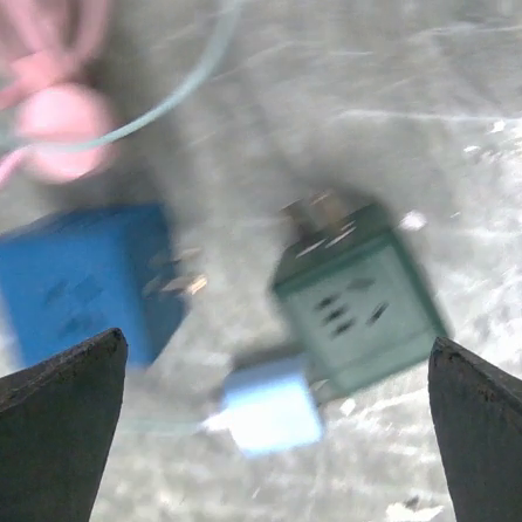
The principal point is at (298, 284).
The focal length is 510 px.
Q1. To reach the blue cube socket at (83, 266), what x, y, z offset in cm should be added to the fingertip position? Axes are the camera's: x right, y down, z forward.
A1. (-7.6, -2.4, 4.4)

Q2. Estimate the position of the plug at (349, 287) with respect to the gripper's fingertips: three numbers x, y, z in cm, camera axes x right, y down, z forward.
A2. (2.6, -1.6, 4.4)

